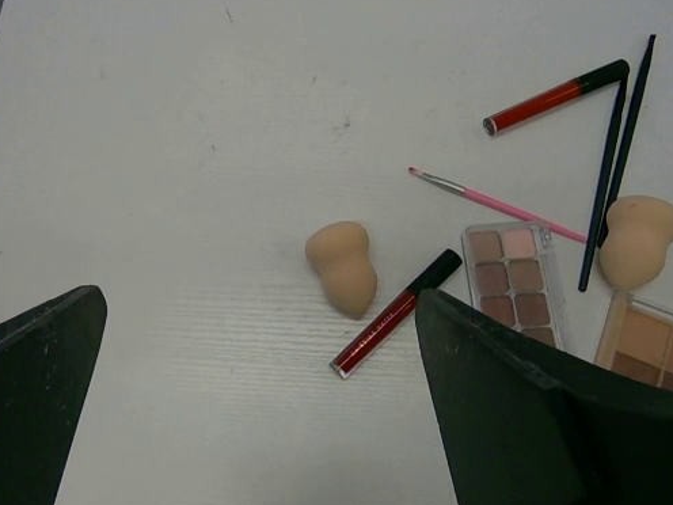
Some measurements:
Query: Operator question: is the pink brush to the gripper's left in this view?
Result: no
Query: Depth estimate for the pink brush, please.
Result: 34.7 centimetres
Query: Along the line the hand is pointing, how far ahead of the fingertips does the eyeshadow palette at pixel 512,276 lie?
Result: 10.7 centimetres
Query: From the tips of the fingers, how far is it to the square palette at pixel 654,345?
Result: 27.5 centimetres
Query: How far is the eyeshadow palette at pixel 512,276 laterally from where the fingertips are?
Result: 14.8 centimetres right
